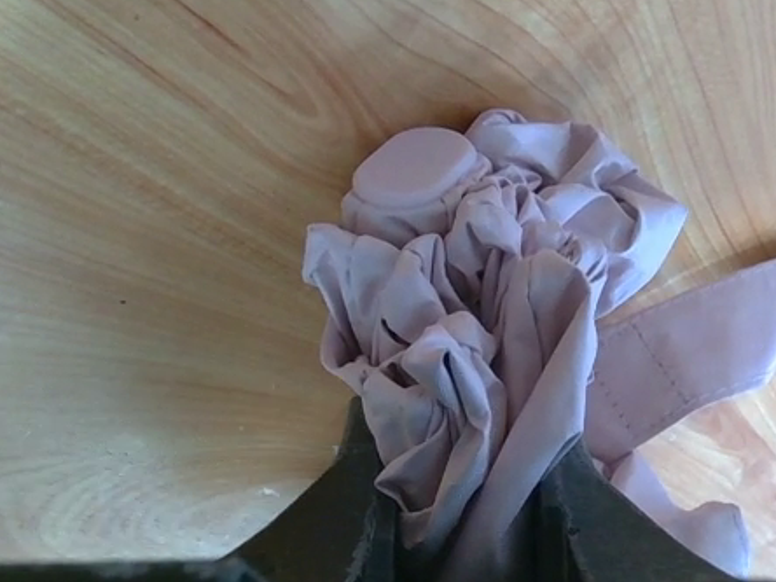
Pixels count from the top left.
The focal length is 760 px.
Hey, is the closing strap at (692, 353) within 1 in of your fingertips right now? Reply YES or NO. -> NO
